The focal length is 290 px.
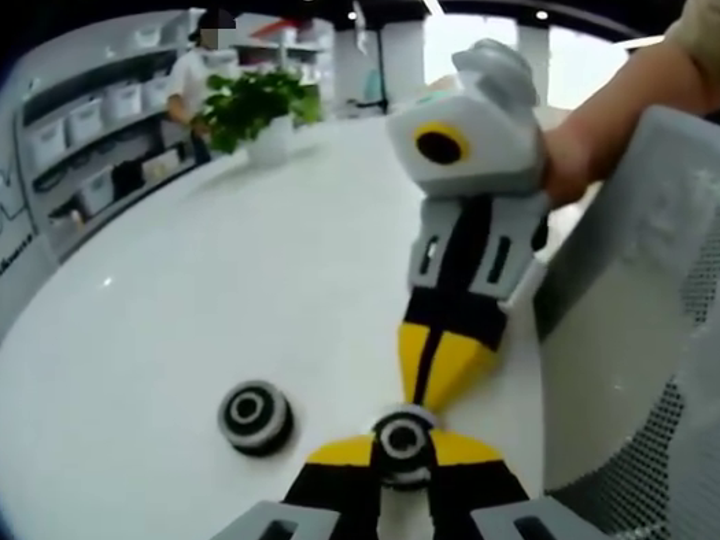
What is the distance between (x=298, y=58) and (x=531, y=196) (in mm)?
4298

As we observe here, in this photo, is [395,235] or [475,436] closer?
[475,436]

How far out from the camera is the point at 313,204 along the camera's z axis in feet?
1.376

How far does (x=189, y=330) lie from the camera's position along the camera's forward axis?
0.226 m

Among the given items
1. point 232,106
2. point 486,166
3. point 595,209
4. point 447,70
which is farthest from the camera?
point 447,70

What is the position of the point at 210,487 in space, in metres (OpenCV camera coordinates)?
(-0.090, 0.117, 0.114)

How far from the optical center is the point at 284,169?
2.160 feet

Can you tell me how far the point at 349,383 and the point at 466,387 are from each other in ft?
0.232

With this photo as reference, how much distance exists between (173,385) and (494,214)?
24.6 cm

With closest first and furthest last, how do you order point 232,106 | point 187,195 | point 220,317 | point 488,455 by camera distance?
point 488,455 < point 220,317 < point 232,106 < point 187,195

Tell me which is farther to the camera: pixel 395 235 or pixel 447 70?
pixel 447 70

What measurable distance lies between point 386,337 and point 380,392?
0.141 feet

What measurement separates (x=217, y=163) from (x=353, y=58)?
4674 mm

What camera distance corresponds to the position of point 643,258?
0.124 metres

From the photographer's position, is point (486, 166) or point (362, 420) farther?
point (362, 420)

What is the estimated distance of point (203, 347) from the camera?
20.7cm

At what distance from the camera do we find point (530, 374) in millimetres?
149

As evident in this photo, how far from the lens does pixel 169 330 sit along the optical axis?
0.755 ft

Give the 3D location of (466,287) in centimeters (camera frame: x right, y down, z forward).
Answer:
(5.7, 0.9, 14.8)

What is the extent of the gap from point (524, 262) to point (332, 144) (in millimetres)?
855

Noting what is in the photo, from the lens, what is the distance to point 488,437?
123 mm

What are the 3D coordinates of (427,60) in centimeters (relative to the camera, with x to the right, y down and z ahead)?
(102.7, -375.1, 410.9)

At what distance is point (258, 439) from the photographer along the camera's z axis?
123 mm
